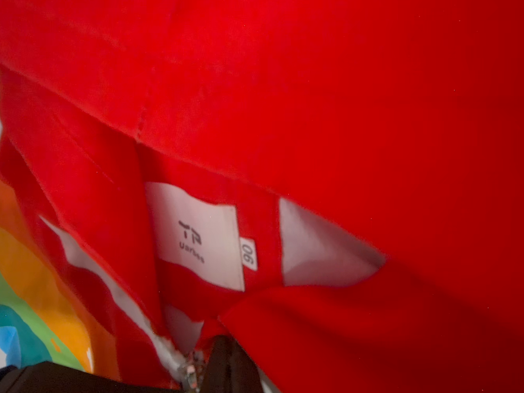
From the tips of the fingers, how far forward along the approach axis is the small size tag at 245,243? Roughly is fine. 1 cm
Based on the wrist camera, what up or down move of the end effector aligns it with the label at 196,228? Roughly is fine. Up 3 cm
In the gripper's own frame, where vertically is the small size tag at 245,243 compared with the gripper's line of pointing? Roughly is fine. Up 3 cm
gripper has to go right for the label at 196,228? No
What forward advance puts the fingertips level with the label at 196,228? Roughly is fine. 2 cm
